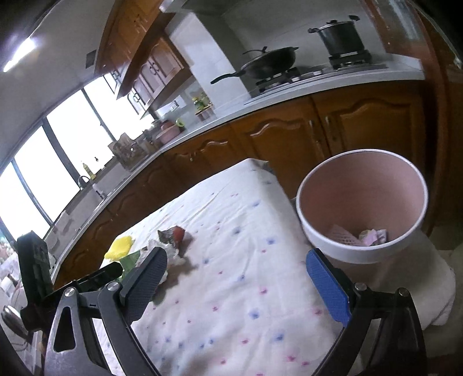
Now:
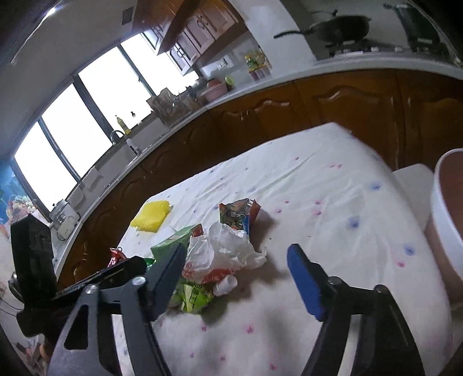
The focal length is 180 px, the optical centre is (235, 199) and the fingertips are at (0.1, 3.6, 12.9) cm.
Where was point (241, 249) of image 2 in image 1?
[171, 256]
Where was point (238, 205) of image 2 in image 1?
[169, 231]
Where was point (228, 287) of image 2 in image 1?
[162, 276]
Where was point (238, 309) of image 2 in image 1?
[171, 291]
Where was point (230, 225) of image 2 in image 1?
[165, 243]
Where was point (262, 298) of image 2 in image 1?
[183, 282]
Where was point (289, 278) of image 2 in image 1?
[198, 269]
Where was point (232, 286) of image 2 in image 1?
[165, 277]
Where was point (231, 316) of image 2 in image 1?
[167, 297]
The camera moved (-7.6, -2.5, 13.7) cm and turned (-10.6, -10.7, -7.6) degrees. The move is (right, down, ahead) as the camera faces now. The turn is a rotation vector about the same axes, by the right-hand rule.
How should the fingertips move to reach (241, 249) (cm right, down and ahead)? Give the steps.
In image 1: (171, 256)
Lens distortion: too large to triangulate
Depth by eye ~ 16.1 cm
Right of the camera = (x - centre x) * depth / focal length = (241 - 235) * 16.1 / 180 = 0.5 cm
Down from the camera = (y - centre y) * depth / focal length = (249 - 199) * 16.1 / 180 = 4.5 cm
From the fingertips = (right, down, depth) - fingertips = (0.5, 4.5, 16.1) - (0.1, 3.6, 12.9) = (0.4, 0.9, 3.2) cm
Between the fingers? no
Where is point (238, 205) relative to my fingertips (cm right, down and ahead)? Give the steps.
In image 1: (169, 231)
Lens distortion: too large to triangulate
Depth by eye ~ 24.8 cm
Right of the camera = (x - centre x) * depth / focal length = (238 - 235) * 24.8 / 180 = 0.4 cm
Down from the camera = (y - centre y) * depth / focal length = (205 - 199) * 24.8 / 180 = 0.8 cm
From the fingertips = (right, down, depth) - fingertips = (0.4, 0.8, 24.8) - (0.1, 3.6, 12.9) = (0.3, -2.8, 11.9) cm
Between the fingers? no
